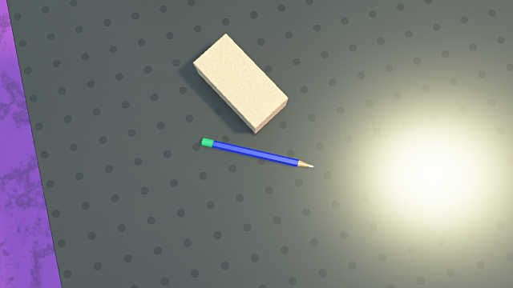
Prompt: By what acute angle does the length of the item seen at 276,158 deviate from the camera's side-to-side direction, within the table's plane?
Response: about 13 degrees

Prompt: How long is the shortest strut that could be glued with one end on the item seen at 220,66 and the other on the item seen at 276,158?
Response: about 18 mm

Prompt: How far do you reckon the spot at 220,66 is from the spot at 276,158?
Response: about 115 mm

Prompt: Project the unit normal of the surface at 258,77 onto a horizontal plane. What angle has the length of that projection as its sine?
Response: about 0 degrees

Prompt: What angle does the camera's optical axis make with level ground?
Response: about 84 degrees

